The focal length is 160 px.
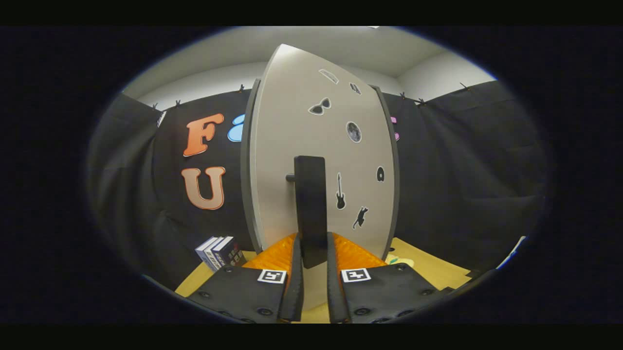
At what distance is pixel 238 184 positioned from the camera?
0.83 meters

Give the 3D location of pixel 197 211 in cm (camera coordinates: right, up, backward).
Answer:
(-73.1, -21.8, -78.8)

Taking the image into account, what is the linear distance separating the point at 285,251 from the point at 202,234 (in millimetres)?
1036

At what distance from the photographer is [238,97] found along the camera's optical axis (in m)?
0.85

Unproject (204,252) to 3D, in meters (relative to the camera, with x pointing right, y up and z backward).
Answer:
(-0.402, -0.297, -0.420)

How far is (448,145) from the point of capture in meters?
0.82

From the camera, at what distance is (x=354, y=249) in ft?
0.36

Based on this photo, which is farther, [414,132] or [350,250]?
[414,132]

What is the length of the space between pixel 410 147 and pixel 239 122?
1143mm

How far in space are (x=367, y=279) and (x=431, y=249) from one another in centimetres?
130.4

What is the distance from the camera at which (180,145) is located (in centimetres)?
75.6

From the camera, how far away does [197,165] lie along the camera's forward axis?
2.586 ft

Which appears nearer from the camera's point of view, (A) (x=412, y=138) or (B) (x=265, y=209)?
(B) (x=265, y=209)

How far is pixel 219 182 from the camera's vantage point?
815 millimetres

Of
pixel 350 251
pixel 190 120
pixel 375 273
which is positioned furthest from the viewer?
pixel 190 120

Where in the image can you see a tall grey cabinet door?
(292, 146)

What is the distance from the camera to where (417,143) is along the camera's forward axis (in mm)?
953

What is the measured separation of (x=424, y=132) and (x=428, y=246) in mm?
1012

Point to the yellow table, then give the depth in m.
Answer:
(428, 270), 0.425 m
